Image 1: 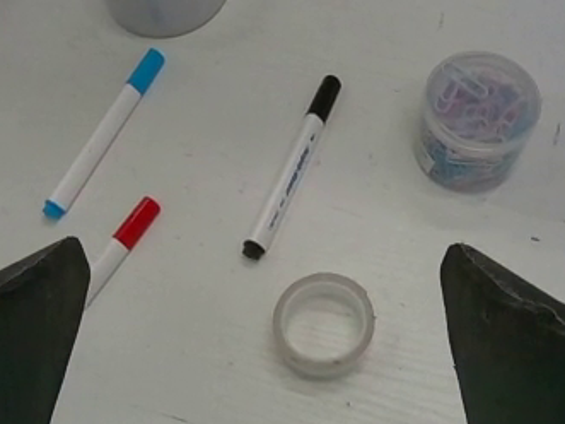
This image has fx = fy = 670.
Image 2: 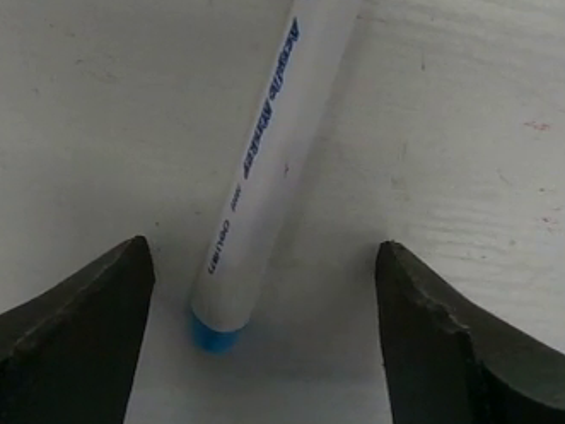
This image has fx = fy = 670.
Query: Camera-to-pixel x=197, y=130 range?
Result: approx. 14.3 centimetres
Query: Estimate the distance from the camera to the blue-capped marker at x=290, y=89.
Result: approx. 13.3 centimetres
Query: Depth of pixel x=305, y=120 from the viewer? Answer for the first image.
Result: approx. 39.2 centimetres
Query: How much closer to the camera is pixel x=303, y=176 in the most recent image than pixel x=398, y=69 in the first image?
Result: 26.6 centimetres
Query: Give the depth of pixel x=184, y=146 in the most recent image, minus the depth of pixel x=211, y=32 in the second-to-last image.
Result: -28.8 centimetres
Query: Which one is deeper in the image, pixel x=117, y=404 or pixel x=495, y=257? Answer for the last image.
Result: pixel x=495, y=257
